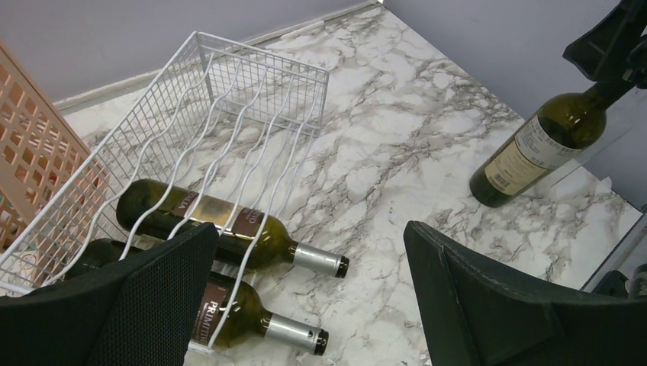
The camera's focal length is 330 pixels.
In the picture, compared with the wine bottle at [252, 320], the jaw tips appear higher.
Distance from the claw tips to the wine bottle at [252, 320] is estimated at 253 mm.
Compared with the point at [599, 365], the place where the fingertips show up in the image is higher.
